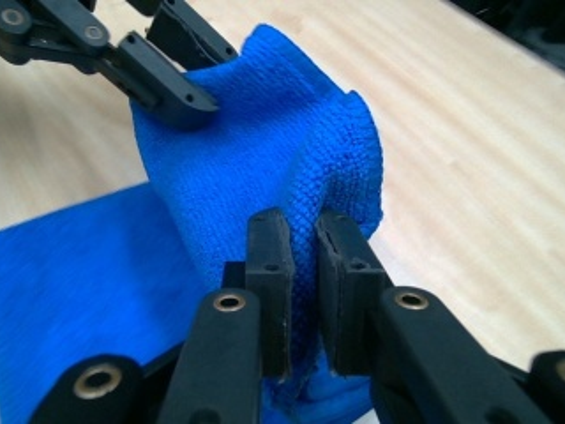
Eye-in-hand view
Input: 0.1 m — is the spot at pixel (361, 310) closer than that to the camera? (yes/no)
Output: Yes.
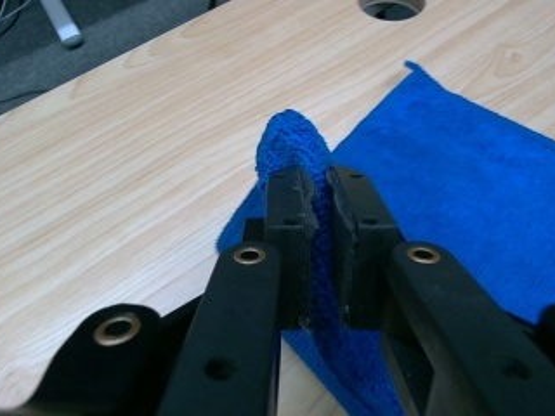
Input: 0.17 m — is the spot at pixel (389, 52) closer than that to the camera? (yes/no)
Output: No.
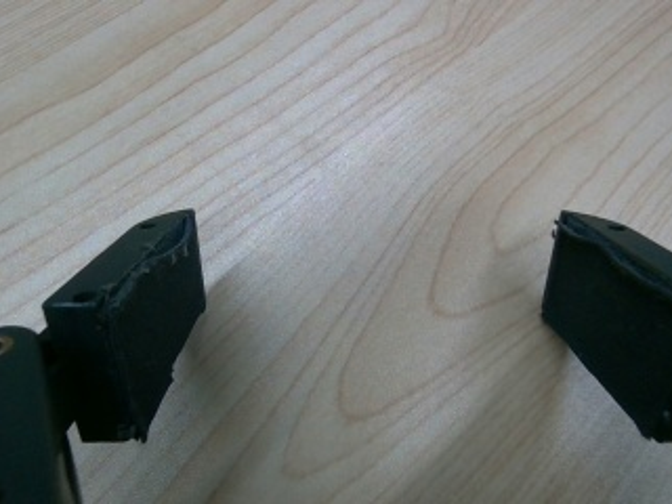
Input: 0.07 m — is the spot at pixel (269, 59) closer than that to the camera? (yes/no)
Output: No.
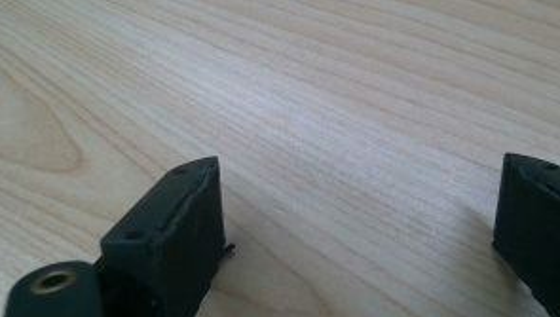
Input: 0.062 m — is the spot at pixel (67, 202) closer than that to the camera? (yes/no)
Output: No.
